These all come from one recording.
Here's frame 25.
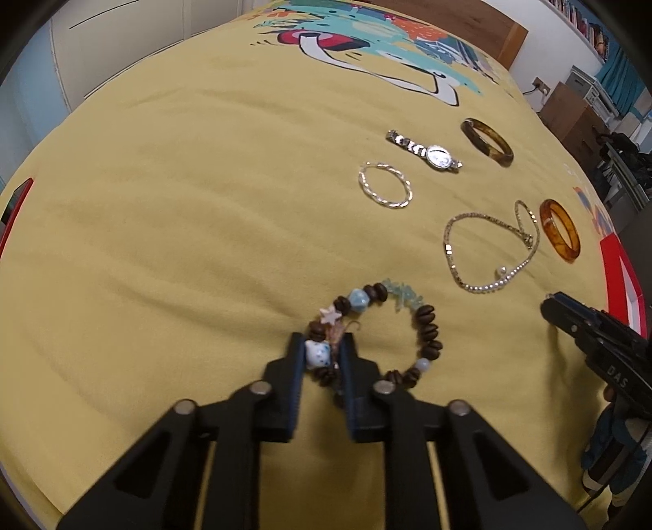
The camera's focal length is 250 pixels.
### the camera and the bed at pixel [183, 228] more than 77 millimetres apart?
Yes

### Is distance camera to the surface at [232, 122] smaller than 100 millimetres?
No

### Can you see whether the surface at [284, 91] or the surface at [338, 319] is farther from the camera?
The surface at [284, 91]

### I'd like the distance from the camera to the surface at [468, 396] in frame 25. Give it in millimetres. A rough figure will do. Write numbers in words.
One hundred eleven millimetres

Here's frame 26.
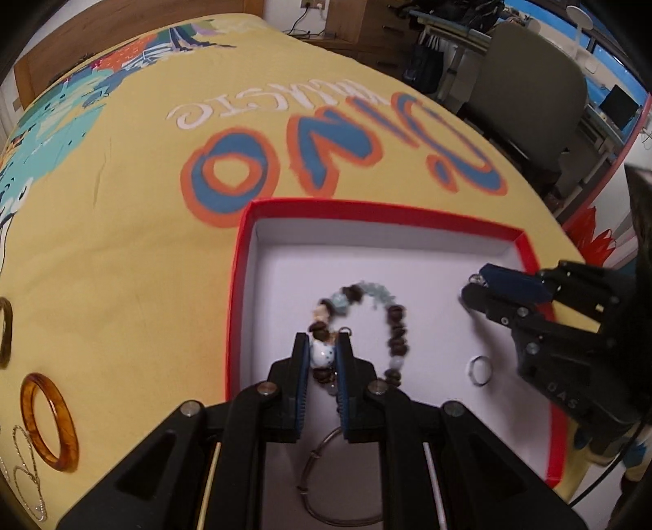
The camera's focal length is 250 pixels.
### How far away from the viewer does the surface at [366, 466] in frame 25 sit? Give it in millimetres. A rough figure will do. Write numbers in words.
Ninety-one millimetres

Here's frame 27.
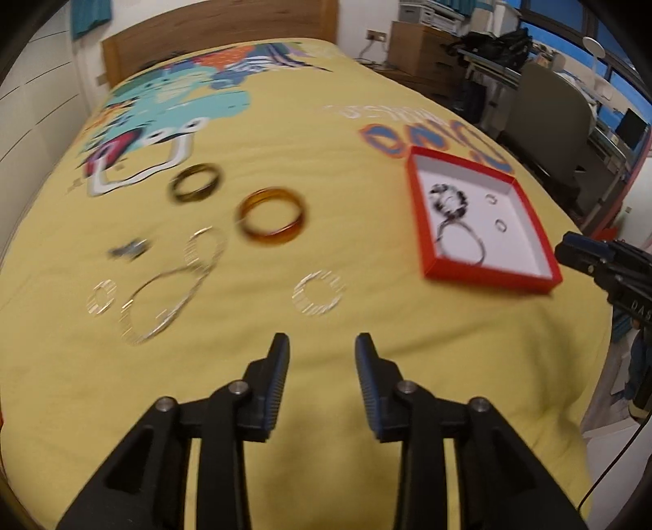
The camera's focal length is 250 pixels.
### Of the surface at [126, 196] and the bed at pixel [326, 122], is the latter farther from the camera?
Yes

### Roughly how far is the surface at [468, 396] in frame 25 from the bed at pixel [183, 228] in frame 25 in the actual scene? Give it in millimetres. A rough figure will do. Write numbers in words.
One hundred eighty-six millimetres

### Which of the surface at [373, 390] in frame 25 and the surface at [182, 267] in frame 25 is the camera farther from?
The surface at [182, 267] in frame 25

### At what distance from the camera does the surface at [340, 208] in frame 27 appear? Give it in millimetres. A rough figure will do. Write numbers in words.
Two hundred seventy-seven millimetres

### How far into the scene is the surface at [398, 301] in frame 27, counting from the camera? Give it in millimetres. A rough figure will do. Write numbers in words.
Two hundred twenty-one millimetres

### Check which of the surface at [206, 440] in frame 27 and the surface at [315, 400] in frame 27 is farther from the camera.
The surface at [315, 400] in frame 27

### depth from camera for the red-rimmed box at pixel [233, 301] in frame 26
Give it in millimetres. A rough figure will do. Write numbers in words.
One hundred three millimetres

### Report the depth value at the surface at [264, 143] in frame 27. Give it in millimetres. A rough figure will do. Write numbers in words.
Three hundred forty-three millimetres

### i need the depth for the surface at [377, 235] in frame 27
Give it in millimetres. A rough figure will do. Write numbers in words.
Two hundred fifty-nine millimetres

